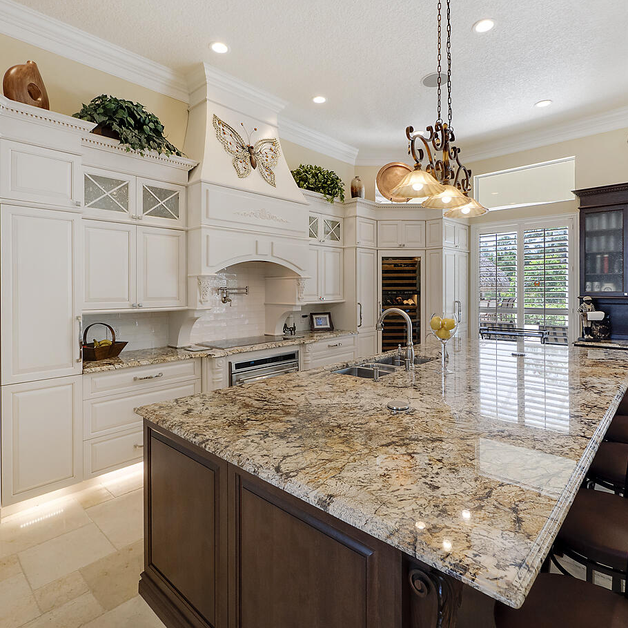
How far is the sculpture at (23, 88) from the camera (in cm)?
246.0
